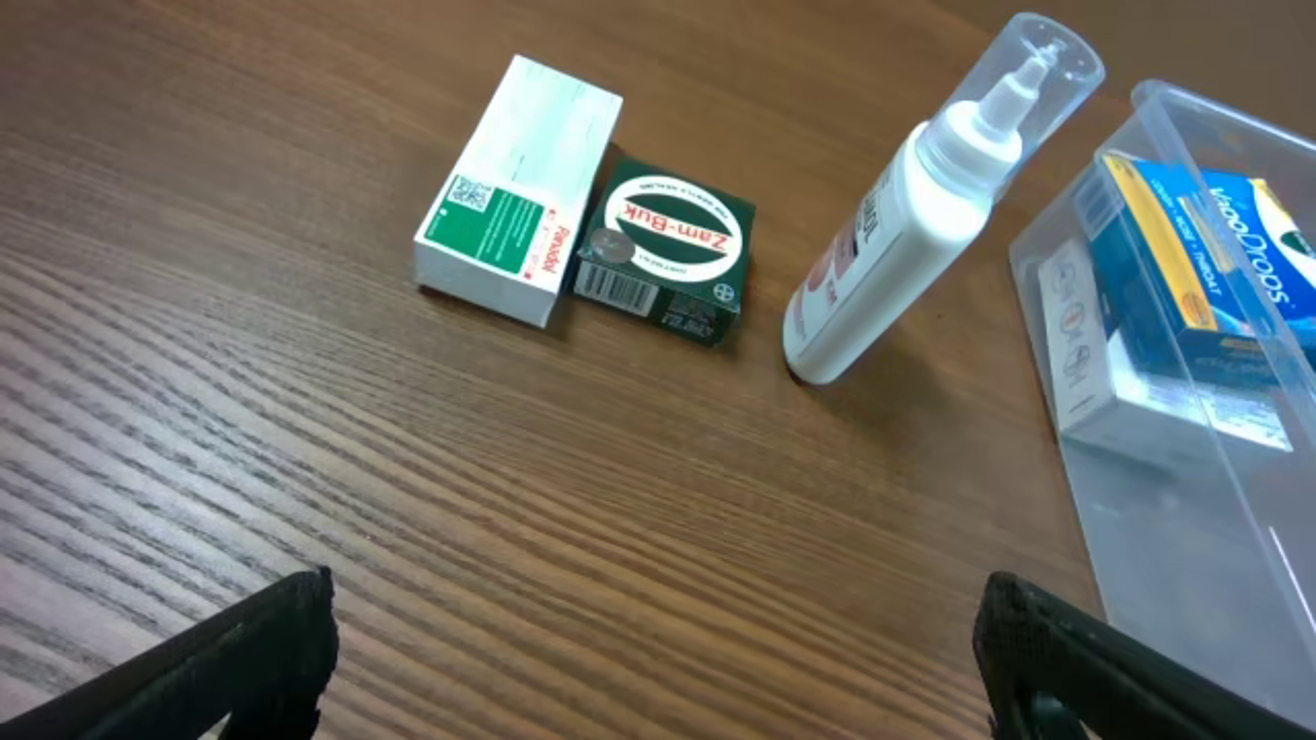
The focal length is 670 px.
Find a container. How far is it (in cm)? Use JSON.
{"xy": [1185, 440], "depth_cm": 23.5}
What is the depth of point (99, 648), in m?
0.163
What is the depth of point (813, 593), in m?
0.227
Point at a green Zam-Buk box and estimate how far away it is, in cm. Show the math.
Pixel: (665, 247)
Opposite edges: (590, 221), (746, 280)
Size in pixels = sqrt((746 - 590)^2 + (280 - 221)^2) = 167 px
Real size ≈ 6.4 cm
Depth = focal length * real size / size in pixels = 670 * 6.4 / 167 = 25.7 cm
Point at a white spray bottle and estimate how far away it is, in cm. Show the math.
Pixel: (926, 208)
Opposite edges: (889, 167), (976, 236)
Size in pixels = sqrt((976 - 889)^2 + (236 - 167)^2) = 111 px
Real size ≈ 3.4 cm
Depth = focal length * real size / size in pixels = 670 * 3.4 / 111 = 20.5 cm
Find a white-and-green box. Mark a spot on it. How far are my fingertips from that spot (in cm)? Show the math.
Where the fingertips would meet: pixel (651, 607), depth ≈ 9.5 cm
White-and-green box: pixel (500, 227), depth ≈ 23.6 cm
Forward = object depth - fingertip depth = 23.6 - 9.5 = 14.1 cm
Right of the fingertips ≈ -5.5 cm
Down from the fingertips ≈ -8.5 cm
Distance = sqrt(forward^2 + right^2 + down^2) = sqrt(14.1^2 + (-5.5)^2 + (-8.5)^2) = 17.4 cm
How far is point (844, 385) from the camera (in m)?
0.281
